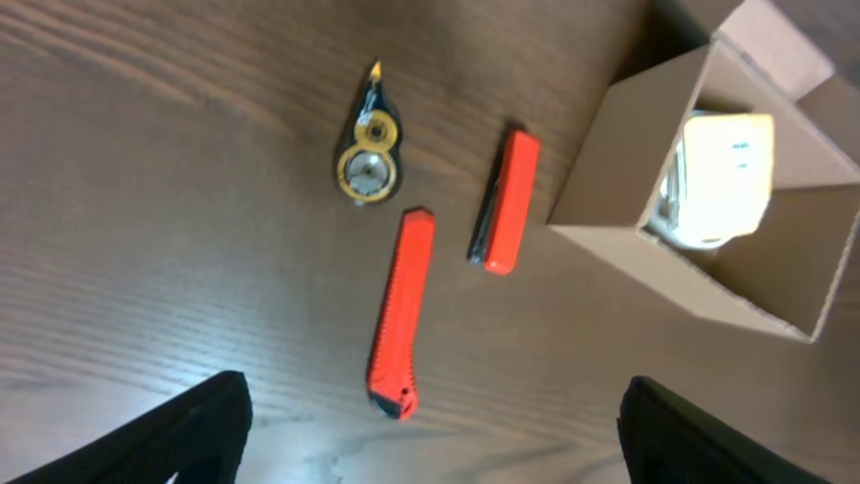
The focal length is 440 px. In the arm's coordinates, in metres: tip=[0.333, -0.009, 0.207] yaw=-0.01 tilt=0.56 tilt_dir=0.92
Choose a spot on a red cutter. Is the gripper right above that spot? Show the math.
Red cutter: at (393, 389)
Spot straight below the gripper: (320, 285)
Gap right in the picture ≈ 0.048 m
Gap up in the picture ≈ -0.073 m
Picture right, in the arm's axes = (cos(yaw), sin(yaw)) = (cos(-0.01), sin(-0.01)) = (1.000, -0.010)
Picture up, in the arm's axes = (-sin(yaw), cos(yaw)) = (0.010, 1.000)
Move = gap right × picture right + gap up × picture up = 0.048 × (1.000, -0.010) + (-0.073) × (0.010, 1.000) = (0.047, -0.073) m
Target = tip + move = (0.333, -0.009) + (0.047, -0.073) = (0.380, -0.082) m
Length of the move = √(0.047² + (-0.073)²) = 0.087 m
Lined up (within 0.02 m)? 0.087 ≥ 0.02, so no
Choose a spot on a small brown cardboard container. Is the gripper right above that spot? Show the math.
Small brown cardboard container: at (759, 287)
Spot straight below the gripper: (320, 285)
Gap right in the picture ≈ 0.361 m
Gap up in the picture ≈ -0.006 m
Picture right, in the arm's axes = (cos(yaw), sin(yaw)) = (cos(-0.01), sin(-0.01)) = (1.000, -0.010)
Picture up, in the arm's axes = (-sin(yaw), cos(yaw)) = (0.010, 1.000)
Move = gap right × picture right + gap up × picture up = 0.361 × (1.000, -0.010) + (-0.006) × (0.010, 1.000) = (0.361, -0.010) m
Target = tip + move = (0.333, -0.009) + (0.361, -0.010) = (0.694, -0.019) m
Length of the move = √(0.361² + (-0.010)²) = 0.361 m
Lined up (within 0.02 m)? 0.361 ≥ 0.02, so no
